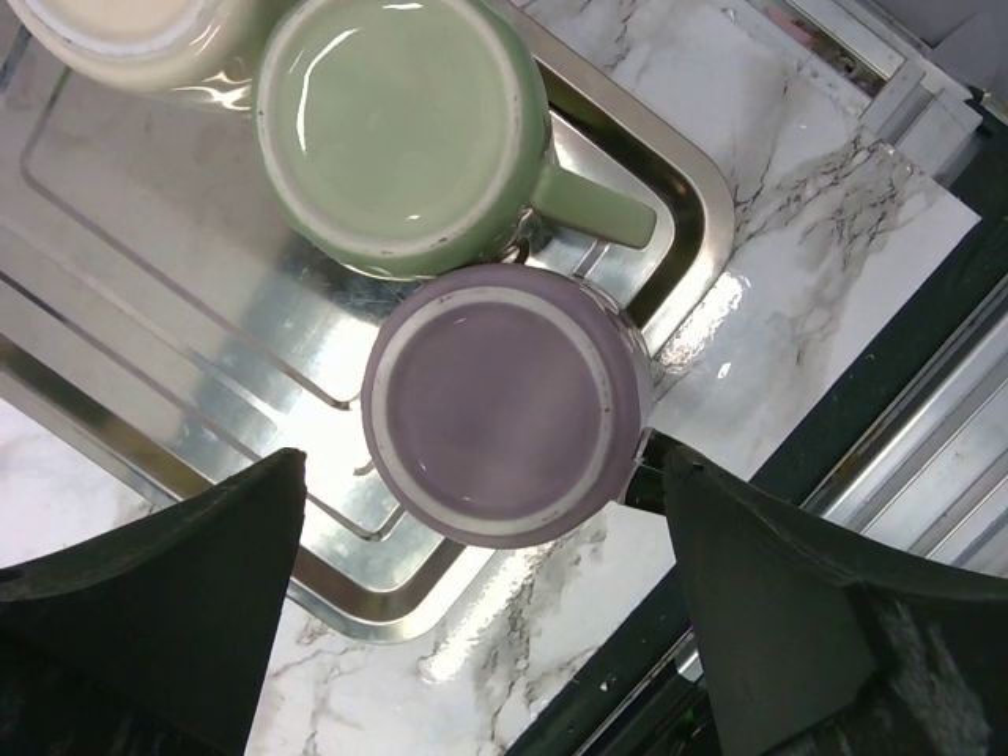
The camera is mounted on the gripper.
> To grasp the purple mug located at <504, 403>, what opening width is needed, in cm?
roughly 7.9 cm
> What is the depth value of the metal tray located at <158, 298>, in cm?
roughly 26.9 cm
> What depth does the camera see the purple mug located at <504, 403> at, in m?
roughly 0.173 m
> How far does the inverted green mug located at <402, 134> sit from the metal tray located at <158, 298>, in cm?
roughly 16.7 cm
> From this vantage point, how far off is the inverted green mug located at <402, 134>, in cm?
roughly 16.2 cm
